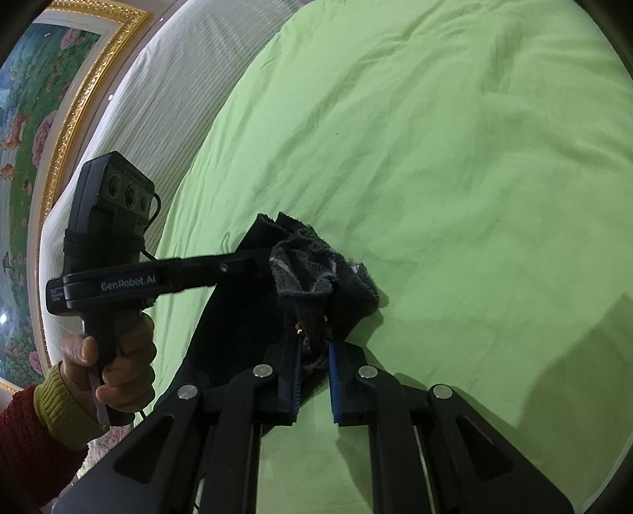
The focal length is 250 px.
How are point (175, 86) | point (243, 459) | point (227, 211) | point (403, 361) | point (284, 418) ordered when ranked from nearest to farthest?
1. point (243, 459)
2. point (284, 418)
3. point (403, 361)
4. point (227, 211)
5. point (175, 86)

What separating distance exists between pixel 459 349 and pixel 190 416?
0.105m

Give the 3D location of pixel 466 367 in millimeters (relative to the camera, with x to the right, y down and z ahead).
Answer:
(64, 47, 83)

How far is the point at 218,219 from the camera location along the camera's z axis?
10.37 inches

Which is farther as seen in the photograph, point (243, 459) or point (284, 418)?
point (284, 418)

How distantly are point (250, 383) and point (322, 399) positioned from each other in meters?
0.066

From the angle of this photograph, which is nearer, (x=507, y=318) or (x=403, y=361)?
(x=507, y=318)

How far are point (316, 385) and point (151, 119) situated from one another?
60.8 cm

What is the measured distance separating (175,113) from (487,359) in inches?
24.89

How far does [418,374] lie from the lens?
0.097m

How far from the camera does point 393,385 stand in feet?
0.229

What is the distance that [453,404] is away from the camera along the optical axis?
6.0cm

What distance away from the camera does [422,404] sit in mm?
66

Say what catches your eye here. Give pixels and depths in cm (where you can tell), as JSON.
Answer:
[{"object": "striped white headboard", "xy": [164, 109], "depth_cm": 40.2}, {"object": "green sheet", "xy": [455, 157]}]

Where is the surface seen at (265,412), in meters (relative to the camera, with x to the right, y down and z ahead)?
(-0.016, 0.048, 0.064)

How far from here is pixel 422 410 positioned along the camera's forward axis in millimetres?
64

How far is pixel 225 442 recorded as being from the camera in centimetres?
4.6

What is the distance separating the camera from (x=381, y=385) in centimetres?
7.1
